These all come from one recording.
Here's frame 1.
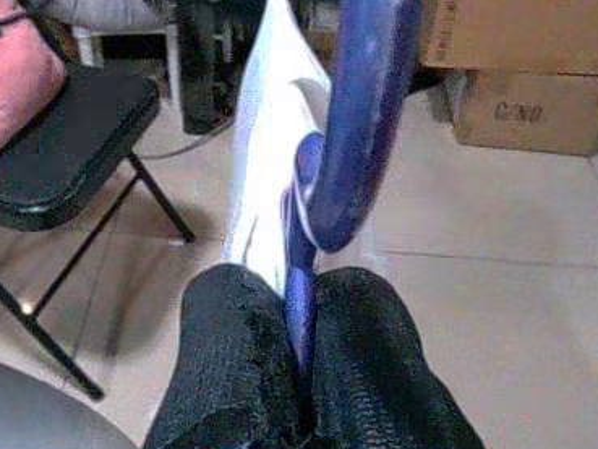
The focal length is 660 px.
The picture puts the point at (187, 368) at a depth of 6.9 cm.
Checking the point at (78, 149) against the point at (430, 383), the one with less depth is the point at (430, 383).
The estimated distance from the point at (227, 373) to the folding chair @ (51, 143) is 90.8 cm.
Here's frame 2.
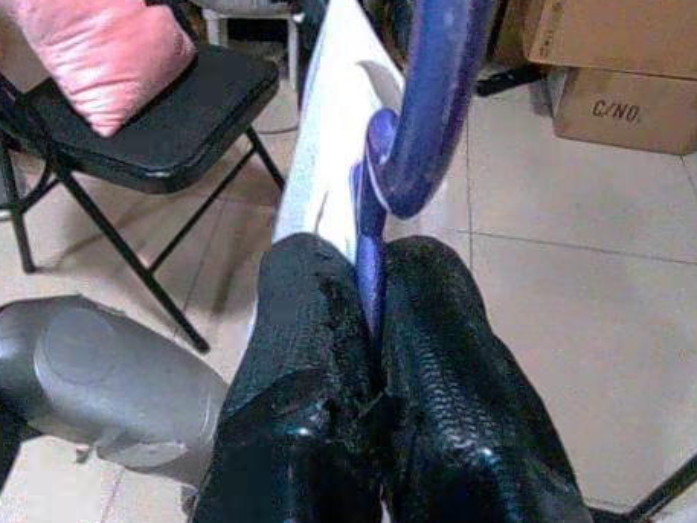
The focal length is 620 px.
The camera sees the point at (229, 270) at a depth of 116.7 cm.
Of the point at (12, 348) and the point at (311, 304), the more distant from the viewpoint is the point at (12, 348).
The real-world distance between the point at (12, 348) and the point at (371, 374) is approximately 36.2 cm.
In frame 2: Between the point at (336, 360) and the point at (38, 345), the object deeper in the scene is the point at (38, 345).
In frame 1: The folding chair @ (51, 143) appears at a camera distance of 89.8 cm.
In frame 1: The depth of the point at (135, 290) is 115.7 cm.
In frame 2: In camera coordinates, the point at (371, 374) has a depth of 7.1 cm.
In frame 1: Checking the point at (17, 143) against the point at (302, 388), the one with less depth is the point at (302, 388).
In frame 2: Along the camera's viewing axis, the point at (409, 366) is 6.7 cm out.
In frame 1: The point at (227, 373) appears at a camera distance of 6.6 cm.
